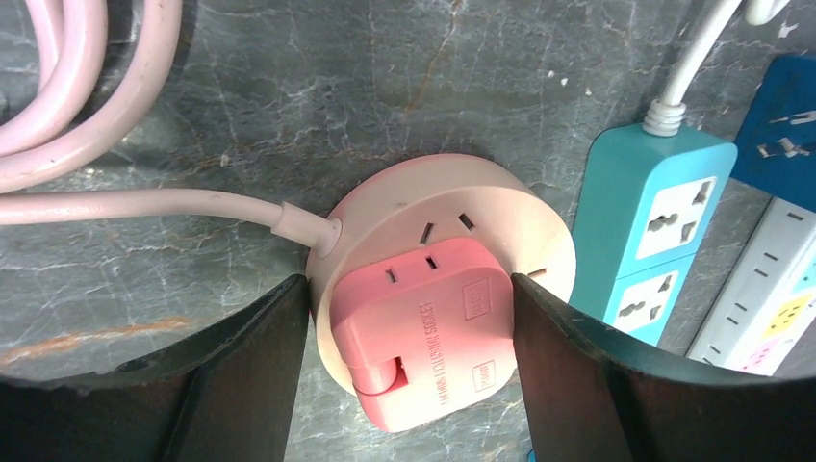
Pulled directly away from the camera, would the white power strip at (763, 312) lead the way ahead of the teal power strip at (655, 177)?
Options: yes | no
yes
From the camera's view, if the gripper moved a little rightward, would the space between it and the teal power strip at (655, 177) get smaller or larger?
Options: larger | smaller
smaller
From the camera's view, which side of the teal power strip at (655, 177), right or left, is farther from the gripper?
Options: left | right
right
